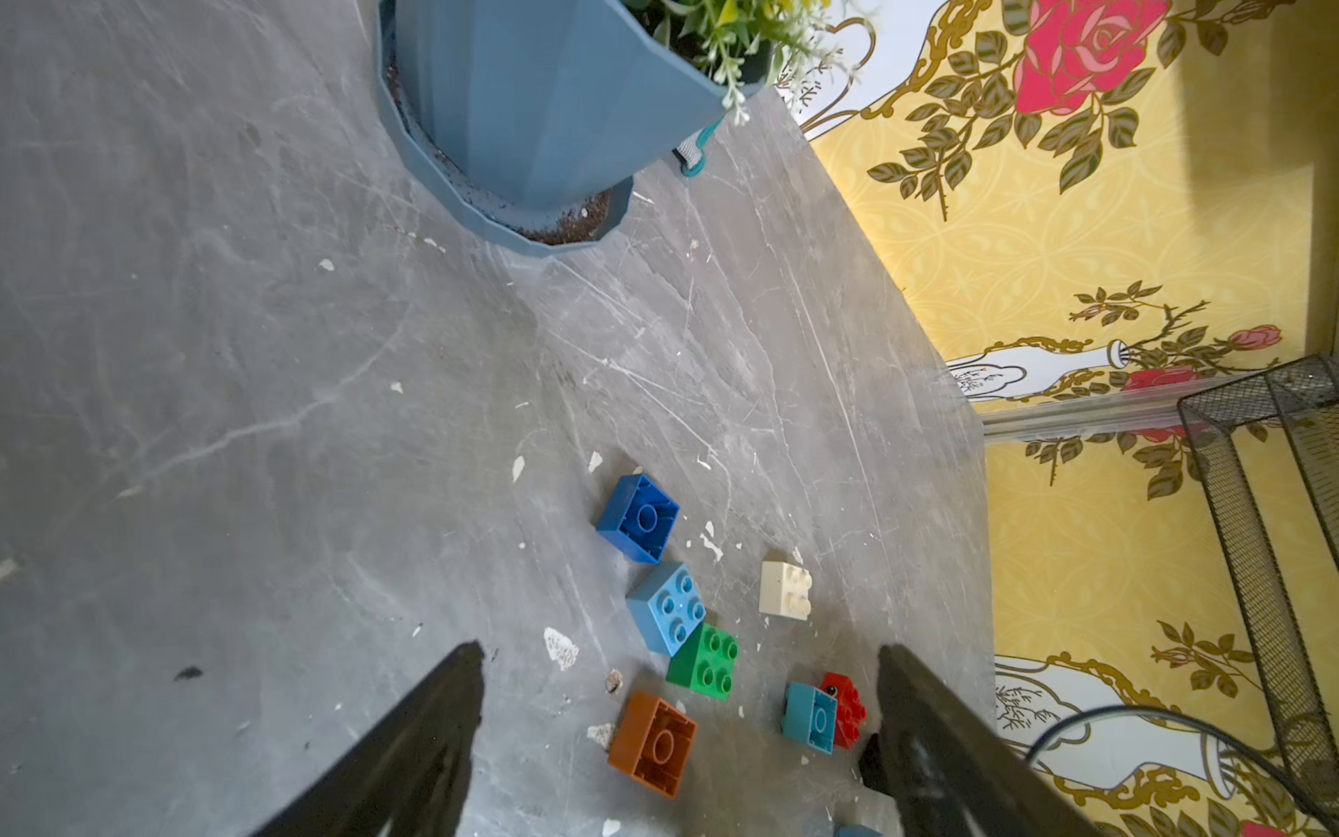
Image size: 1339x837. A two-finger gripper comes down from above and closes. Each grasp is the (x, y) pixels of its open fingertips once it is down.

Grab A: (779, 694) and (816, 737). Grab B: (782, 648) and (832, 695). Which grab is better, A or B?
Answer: A

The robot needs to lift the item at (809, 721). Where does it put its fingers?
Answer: [[786, 764], [813, 673]]

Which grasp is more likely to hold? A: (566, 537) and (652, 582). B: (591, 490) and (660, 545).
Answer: B

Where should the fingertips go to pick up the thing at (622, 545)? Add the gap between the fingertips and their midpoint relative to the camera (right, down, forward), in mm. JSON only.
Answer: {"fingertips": [[589, 583], [664, 472]], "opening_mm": 73, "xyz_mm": [-23, 58, 250]}

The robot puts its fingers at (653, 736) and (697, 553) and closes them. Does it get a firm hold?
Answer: No

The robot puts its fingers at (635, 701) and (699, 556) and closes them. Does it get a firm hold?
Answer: No

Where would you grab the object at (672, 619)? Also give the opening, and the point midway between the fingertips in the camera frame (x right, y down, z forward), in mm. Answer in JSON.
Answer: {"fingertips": [[620, 628], [721, 615]], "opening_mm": 77, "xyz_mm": [2, 112, 260]}

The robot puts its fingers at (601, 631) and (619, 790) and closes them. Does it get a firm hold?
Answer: No

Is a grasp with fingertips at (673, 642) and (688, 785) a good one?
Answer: No

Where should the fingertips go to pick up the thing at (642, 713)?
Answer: [[630, 661], [644, 819]]

